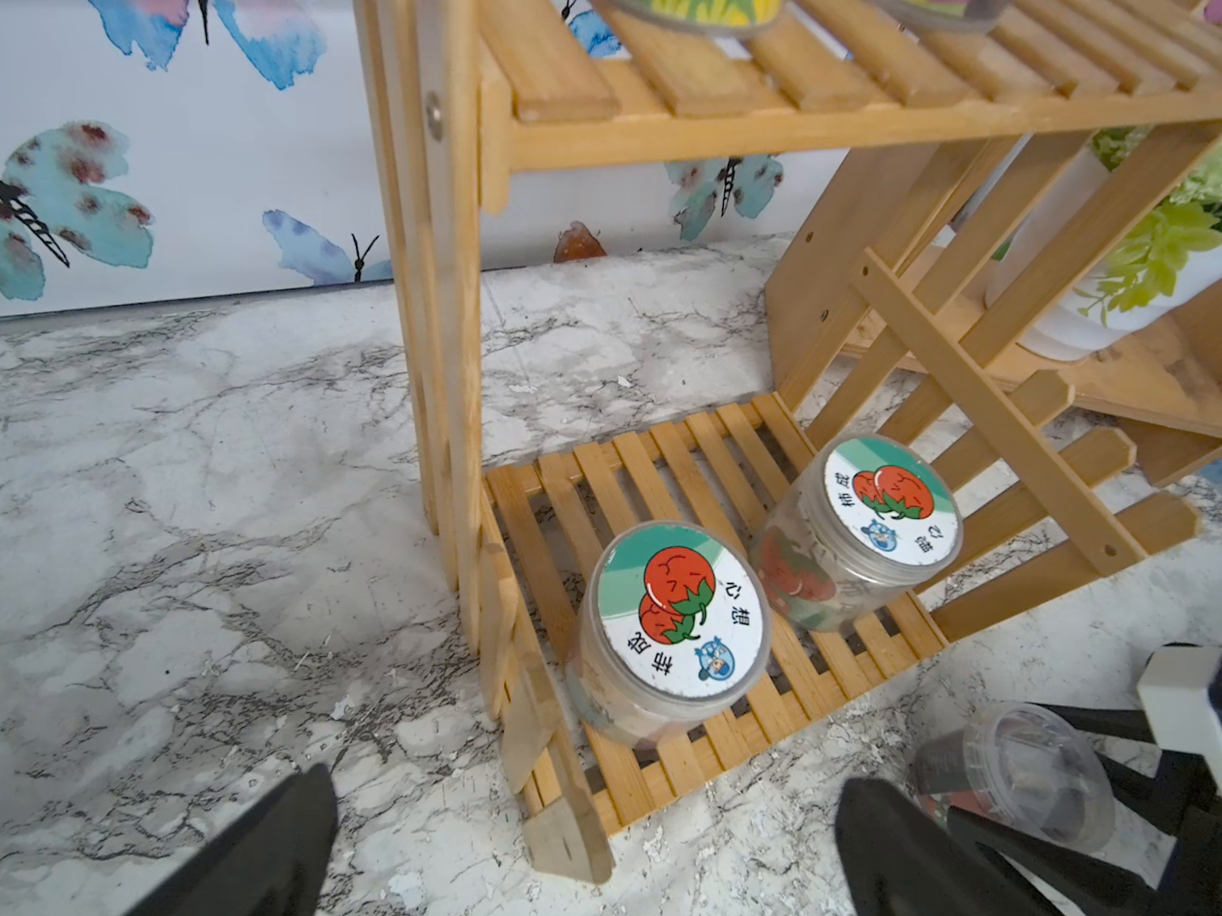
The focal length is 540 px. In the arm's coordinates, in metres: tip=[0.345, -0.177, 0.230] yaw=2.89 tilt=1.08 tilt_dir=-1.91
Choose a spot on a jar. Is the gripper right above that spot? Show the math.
Jar: at (864, 533)
Going straight down, the gripper lands at: (508, 861)
Offset right in the image ≈ 0.161 m
Offset up in the image ≈ 0.128 m
Image right, in the arm's axes = (cos(yaw), sin(yaw)) = (cos(2.89), sin(2.89)) = (-0.969, 0.249)
Image up, in the arm's axes = (-sin(yaw), cos(yaw)) = (-0.249, -0.969)
Move = offset right * image right + offset up * image up = 0.161 * (-0.969, 0.249) + 0.128 * (-0.249, -0.969) = (-0.188, -0.084) m
Goal = tip + move = (0.345, -0.177) + (-0.188, -0.084) = (0.157, -0.261) m
Length of the move = sqrt((-0.188)^2 + (-0.084)^2) = 0.206 m
Lined up (within 0.02 m)? 0.206 >= 0.02, so no
